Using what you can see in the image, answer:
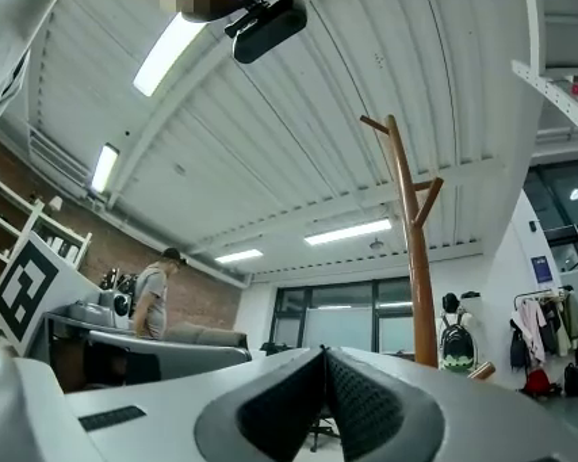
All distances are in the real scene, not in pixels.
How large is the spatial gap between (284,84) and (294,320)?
447.0cm

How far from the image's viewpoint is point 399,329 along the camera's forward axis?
3.142 meters

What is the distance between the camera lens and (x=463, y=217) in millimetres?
2307

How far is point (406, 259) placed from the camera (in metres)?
3.356

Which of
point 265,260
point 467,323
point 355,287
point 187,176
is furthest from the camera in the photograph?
point 265,260

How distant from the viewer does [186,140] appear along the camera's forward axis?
89.22 inches

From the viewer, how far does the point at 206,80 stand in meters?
1.650

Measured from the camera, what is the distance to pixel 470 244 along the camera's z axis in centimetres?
268.0

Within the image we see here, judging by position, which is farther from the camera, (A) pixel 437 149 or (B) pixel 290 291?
(B) pixel 290 291

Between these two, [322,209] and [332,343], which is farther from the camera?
[332,343]

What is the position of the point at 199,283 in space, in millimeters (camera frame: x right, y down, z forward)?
(-2219, 1263, 4852)

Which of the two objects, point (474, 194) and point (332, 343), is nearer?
point (474, 194)

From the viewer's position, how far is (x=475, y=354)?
1280mm

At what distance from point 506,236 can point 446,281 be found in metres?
1.394

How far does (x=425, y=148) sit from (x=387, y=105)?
62.0cm

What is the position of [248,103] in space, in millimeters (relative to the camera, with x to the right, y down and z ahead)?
(-411, -1196, 1794)

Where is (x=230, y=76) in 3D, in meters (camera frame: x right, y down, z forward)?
(-0.552, -1.356, 1.593)

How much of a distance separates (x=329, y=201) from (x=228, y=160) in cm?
136.2

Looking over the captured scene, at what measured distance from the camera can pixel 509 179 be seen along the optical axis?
1398 mm

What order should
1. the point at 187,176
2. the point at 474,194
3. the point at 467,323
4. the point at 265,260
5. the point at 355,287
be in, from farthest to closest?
the point at 265,260, the point at 355,287, the point at 187,176, the point at 474,194, the point at 467,323

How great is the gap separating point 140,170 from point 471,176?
4.306m

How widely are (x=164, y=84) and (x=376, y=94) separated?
5.853 ft

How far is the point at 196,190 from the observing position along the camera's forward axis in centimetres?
301.6
